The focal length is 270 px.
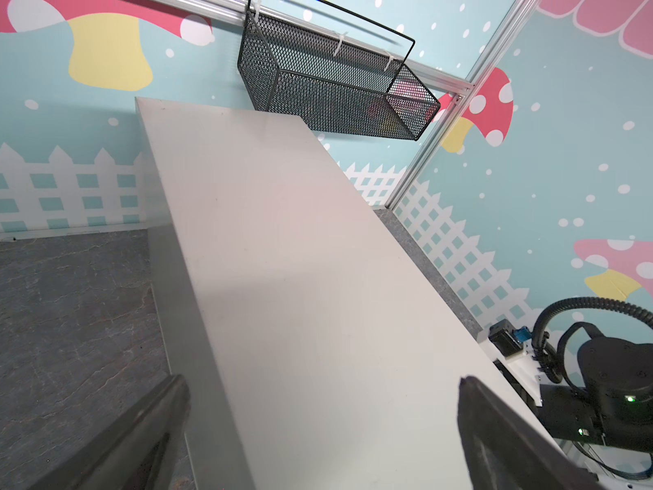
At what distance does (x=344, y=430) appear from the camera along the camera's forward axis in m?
0.163

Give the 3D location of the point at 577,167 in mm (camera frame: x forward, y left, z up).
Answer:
(639, -581, 169)

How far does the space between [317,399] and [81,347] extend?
1.501ft

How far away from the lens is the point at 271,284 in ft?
0.674

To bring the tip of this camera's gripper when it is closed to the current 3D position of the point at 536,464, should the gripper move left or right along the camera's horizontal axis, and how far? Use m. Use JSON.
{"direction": "right", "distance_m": 0.050}

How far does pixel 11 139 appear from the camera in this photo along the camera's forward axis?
41.0 cm

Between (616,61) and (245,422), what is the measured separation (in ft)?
2.927

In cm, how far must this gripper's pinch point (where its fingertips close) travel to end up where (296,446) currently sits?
7.5

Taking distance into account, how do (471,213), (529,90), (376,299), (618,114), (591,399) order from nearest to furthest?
(376,299) < (591,399) < (618,114) < (529,90) < (471,213)

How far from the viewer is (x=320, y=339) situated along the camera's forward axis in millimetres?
193

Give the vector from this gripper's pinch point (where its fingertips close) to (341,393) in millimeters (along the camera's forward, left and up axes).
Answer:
(80, -12, -39)

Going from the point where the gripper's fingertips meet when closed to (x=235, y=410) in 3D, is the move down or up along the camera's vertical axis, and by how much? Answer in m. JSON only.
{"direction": "down", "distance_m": 0.034}

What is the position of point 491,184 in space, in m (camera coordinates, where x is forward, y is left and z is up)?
(0.794, -0.474, 0.164)

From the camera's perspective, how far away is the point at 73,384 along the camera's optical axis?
393 millimetres

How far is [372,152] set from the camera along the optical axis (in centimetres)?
83.0

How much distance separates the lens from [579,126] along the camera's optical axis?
0.627 metres

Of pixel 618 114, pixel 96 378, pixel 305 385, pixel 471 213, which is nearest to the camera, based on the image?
pixel 305 385

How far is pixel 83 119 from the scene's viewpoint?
0.436m

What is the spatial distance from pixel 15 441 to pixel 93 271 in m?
0.243

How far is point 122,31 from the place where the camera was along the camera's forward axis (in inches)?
15.14

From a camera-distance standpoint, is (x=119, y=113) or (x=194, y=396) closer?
(x=194, y=396)

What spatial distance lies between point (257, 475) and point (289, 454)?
0.057ft

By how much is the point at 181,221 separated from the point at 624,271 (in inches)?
33.52

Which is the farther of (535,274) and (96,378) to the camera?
(535,274)

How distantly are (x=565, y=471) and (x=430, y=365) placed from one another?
163mm

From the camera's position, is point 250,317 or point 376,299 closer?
point 250,317

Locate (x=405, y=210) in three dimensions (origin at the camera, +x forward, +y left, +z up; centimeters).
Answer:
(104.8, -30.1, 12.5)
